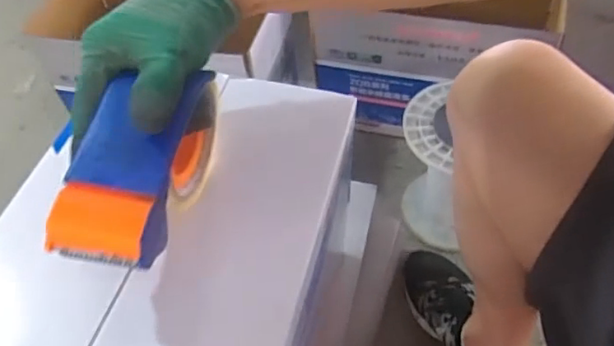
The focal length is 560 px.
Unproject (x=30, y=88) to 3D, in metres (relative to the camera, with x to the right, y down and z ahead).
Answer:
(-0.643, -0.196, 1.295)

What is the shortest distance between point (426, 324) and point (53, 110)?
0.925m

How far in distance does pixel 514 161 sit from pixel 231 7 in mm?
271

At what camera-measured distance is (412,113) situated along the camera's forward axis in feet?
2.763

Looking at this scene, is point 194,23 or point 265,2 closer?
point 194,23

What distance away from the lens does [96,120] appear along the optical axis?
34.5cm

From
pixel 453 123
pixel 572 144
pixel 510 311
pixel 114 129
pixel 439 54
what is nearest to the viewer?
pixel 114 129

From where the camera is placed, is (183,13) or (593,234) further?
(593,234)

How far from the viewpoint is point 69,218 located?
31.1 cm

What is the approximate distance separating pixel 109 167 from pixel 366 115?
78.7cm

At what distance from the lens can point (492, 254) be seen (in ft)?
1.853

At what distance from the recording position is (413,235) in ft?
3.147

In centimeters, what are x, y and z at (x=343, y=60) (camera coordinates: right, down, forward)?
(6.4, -19.7, 97.7)

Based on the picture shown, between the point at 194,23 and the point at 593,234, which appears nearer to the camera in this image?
the point at 194,23

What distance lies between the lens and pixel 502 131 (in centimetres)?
47.8

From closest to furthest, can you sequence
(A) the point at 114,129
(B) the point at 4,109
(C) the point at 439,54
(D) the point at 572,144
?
(A) the point at 114,129 → (D) the point at 572,144 → (C) the point at 439,54 → (B) the point at 4,109

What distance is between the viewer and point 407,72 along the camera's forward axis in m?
0.956

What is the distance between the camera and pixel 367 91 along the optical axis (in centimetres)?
101.1

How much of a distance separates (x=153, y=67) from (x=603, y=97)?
369mm

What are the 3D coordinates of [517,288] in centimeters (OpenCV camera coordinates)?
(22.1, 12.1, 58.5)

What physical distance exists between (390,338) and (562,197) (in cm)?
43.7

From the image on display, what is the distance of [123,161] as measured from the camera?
327mm

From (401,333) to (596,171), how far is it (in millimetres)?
465
